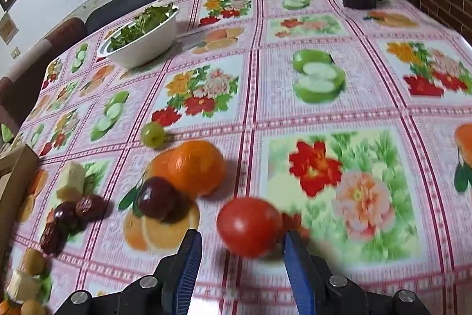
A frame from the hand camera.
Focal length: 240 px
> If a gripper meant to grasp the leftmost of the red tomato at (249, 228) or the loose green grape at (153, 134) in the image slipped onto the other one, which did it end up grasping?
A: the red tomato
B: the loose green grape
A
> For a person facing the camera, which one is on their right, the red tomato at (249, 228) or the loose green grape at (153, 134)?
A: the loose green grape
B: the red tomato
A
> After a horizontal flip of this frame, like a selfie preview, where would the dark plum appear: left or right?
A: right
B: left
A
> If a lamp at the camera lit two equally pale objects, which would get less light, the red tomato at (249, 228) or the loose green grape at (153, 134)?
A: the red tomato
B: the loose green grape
B
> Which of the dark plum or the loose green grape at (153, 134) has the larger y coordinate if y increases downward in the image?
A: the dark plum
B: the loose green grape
A
